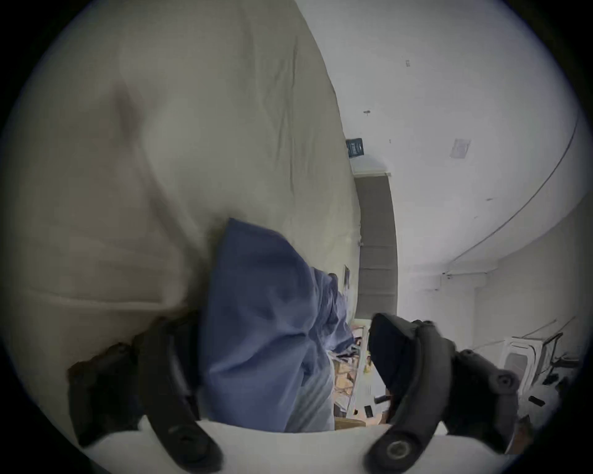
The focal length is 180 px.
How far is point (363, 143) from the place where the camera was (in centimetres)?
112.3

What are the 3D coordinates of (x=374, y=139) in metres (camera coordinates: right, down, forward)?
(0.564, -0.717, 1.071)

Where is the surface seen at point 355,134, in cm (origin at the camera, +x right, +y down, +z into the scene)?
(42.1, -73.8, 106.5)

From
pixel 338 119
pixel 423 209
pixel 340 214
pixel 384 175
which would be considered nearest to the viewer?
pixel 340 214

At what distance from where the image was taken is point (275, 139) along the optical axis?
0.520 ft

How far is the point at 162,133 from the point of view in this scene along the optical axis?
0.192 ft

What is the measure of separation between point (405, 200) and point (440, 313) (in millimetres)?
2919

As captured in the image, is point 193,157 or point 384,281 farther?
point 384,281

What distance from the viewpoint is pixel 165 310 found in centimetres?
6.3

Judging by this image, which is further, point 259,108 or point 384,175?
point 384,175

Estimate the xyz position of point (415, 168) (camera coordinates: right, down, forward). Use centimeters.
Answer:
(103.2, -60.3, 121.6)

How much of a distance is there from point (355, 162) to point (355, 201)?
0.430 meters

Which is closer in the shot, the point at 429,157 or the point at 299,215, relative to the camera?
the point at 299,215

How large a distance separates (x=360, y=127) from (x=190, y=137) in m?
1.263

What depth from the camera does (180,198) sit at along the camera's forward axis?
74 mm

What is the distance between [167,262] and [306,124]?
0.275 m

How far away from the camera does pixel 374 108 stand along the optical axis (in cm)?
83.5

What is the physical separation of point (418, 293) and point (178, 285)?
4.090 m

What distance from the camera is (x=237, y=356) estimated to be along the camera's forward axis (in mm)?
61

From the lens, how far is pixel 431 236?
7.501ft

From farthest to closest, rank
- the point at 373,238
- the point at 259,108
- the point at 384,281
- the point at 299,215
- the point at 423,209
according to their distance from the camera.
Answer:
the point at 423,209
the point at 373,238
the point at 384,281
the point at 299,215
the point at 259,108

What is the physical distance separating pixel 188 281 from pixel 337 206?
0.477m

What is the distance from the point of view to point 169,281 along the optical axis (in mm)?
68
